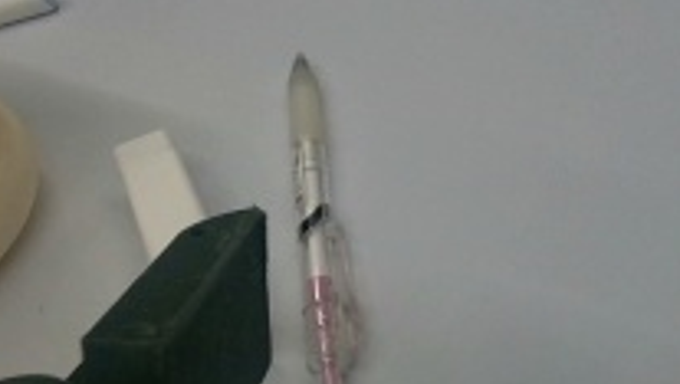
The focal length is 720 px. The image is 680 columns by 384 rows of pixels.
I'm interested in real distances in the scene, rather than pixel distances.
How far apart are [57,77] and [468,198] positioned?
18.4 cm

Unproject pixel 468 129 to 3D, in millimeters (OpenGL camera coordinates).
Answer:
(46, 22, -248)

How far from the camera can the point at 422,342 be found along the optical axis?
195mm

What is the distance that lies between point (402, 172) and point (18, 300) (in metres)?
0.13

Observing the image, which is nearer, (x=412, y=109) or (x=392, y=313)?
(x=392, y=313)

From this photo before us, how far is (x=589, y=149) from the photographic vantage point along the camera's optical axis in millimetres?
233

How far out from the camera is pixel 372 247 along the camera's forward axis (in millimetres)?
221

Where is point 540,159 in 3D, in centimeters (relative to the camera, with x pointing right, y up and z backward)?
(6.7, 1.1, -23.4)

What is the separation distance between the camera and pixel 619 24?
10.82 inches

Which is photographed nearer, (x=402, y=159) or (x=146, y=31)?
(x=402, y=159)

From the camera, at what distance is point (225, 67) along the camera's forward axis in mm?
297

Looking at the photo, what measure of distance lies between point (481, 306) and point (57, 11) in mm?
251

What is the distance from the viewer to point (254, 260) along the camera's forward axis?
0.10m

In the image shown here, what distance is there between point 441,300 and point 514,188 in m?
0.05

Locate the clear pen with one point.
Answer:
(313,274)

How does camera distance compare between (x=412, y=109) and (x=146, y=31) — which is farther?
(x=146, y=31)

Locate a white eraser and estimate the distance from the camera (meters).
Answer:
[156,195], 0.226 meters

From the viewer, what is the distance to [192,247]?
9.1cm

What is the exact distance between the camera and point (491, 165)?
0.23 metres
